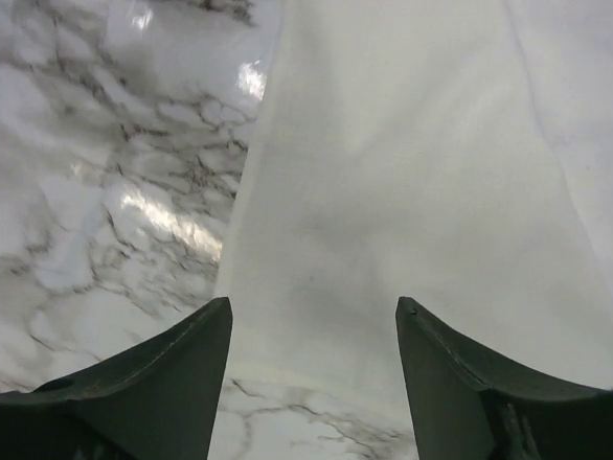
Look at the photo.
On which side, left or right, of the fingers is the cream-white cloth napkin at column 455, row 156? right
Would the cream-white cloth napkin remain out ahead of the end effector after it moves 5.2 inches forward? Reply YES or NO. NO
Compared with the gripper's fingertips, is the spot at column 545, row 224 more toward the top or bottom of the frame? top
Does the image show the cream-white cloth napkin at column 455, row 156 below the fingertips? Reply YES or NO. NO
